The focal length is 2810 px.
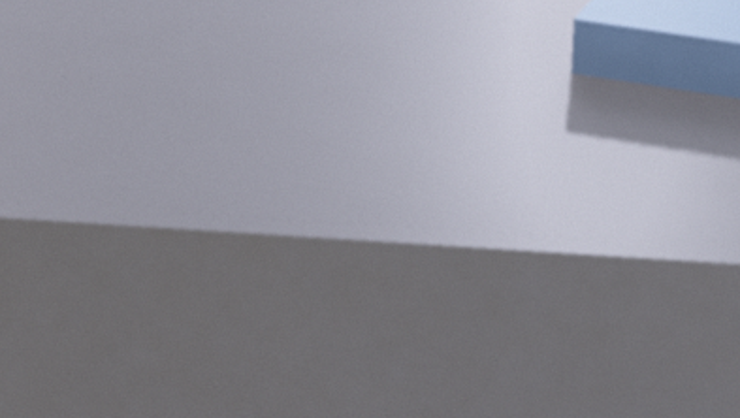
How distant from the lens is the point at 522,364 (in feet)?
0.964

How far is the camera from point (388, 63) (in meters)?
0.338

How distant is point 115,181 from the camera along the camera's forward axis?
30.3 cm

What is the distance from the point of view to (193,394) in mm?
299

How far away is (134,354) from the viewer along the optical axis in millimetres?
298

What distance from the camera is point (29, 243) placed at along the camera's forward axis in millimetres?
294

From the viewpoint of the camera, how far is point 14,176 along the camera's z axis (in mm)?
304

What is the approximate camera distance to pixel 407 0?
0.359 meters
